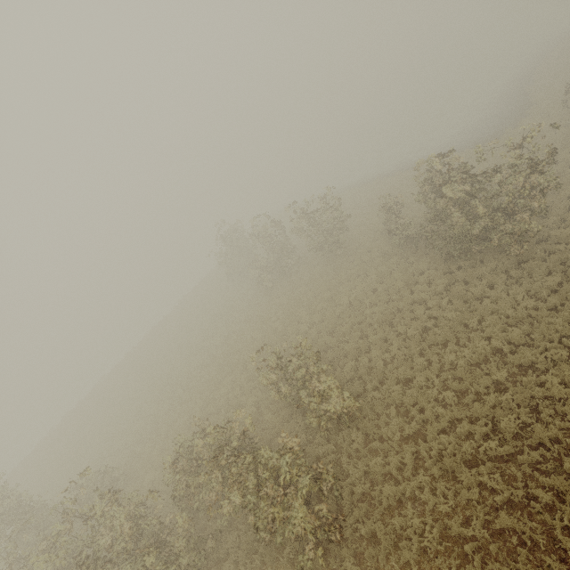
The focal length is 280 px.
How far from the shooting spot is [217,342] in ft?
79.0

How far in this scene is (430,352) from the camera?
1288 centimetres

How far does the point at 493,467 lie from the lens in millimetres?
8922

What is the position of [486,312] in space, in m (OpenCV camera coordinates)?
(9.06, 1.22, 12.80)

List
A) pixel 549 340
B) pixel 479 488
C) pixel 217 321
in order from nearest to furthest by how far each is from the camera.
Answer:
pixel 479 488 < pixel 549 340 < pixel 217 321

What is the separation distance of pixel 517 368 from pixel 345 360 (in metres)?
7.28

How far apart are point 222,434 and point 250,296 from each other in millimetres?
17451

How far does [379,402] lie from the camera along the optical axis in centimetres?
1255

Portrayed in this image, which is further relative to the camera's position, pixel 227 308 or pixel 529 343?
pixel 227 308

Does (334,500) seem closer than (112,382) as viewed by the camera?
Yes

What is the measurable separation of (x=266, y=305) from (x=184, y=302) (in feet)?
58.5

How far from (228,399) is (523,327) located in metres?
16.0

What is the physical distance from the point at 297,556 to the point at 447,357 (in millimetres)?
9175

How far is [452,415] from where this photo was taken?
34.1 feet

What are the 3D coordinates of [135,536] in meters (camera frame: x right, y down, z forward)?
(-5.28, 8.90, 10.09)

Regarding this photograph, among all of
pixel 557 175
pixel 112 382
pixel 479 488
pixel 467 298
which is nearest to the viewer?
pixel 479 488

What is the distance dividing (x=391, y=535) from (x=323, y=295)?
13.4m

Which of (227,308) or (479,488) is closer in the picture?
(479,488)
